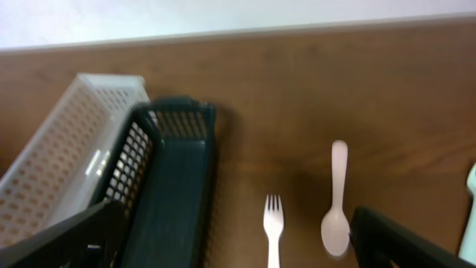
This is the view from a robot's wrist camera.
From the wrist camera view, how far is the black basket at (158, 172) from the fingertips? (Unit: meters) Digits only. 0.301
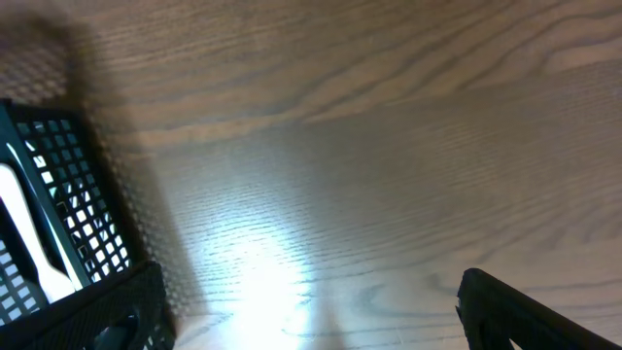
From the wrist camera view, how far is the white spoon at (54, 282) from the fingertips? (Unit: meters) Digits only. 0.338
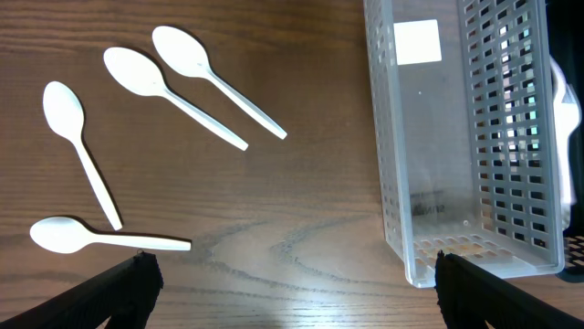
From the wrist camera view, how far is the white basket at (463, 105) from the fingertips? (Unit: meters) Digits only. 0.308
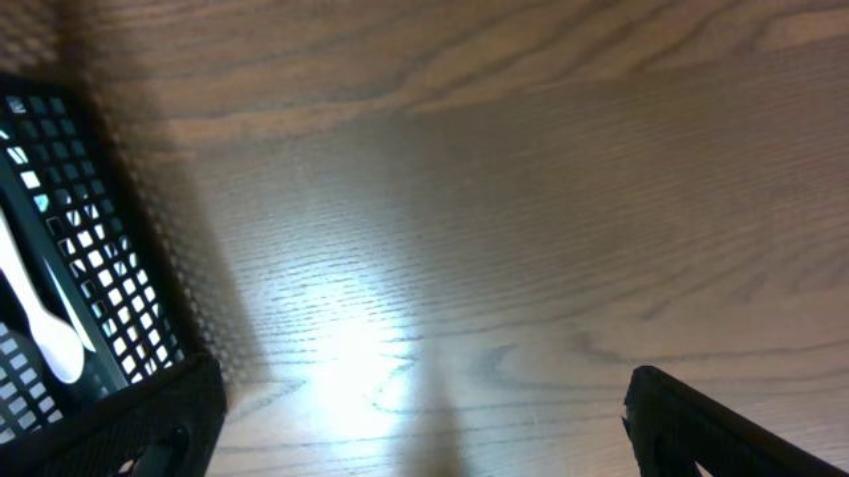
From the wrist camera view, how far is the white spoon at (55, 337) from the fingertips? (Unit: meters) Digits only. 0.329
